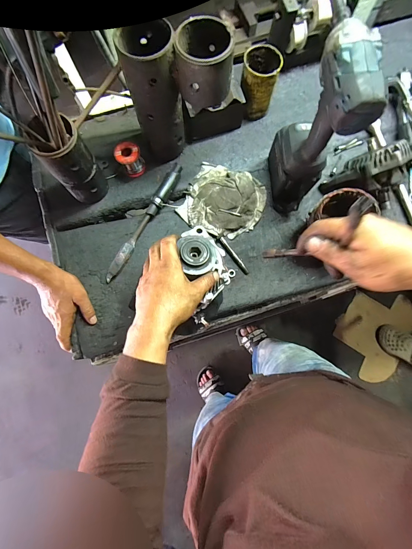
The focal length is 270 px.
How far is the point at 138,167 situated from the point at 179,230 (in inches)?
6.47

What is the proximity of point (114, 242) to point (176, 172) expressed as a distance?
19.7cm

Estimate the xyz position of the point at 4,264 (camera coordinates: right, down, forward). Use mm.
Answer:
(-340, -16, 448)

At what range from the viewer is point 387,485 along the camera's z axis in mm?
197

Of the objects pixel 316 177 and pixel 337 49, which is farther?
pixel 316 177

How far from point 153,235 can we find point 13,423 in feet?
3.871

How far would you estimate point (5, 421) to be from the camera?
1.143 m

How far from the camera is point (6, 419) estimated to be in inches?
45.15

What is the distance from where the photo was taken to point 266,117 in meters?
0.604

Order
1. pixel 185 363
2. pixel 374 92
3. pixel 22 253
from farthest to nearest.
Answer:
pixel 185 363, pixel 22 253, pixel 374 92

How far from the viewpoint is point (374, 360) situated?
3.990 ft

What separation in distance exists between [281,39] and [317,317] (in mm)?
1064

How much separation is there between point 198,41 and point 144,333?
0.448 meters

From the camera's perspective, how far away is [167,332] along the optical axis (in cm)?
34.5

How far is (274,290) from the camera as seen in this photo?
21.61 inches

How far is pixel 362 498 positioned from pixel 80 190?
58.7cm

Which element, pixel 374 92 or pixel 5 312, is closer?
pixel 374 92

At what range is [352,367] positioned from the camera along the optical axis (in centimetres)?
121.2

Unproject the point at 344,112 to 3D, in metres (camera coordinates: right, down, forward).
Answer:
(0.163, -0.190, 0.311)

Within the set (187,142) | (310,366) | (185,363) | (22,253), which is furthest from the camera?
(185,363)

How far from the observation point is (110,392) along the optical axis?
1.030ft

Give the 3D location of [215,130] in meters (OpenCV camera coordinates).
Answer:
(0.021, -0.317, 0.583)
